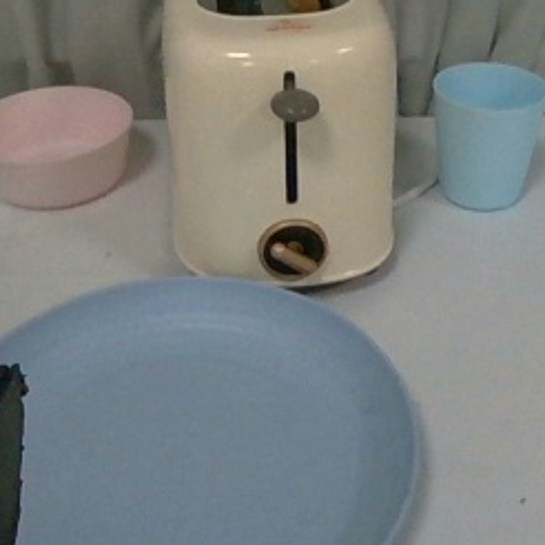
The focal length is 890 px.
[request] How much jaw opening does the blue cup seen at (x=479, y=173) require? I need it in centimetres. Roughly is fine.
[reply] 7 cm
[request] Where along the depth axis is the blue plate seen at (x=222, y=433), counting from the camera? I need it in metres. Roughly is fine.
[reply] 0.44 m
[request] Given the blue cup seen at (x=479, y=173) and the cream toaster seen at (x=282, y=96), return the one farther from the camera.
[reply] The blue cup
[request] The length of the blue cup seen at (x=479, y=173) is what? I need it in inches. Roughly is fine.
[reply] 4 in
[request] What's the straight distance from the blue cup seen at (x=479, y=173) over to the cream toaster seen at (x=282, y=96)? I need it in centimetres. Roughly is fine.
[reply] 20 cm
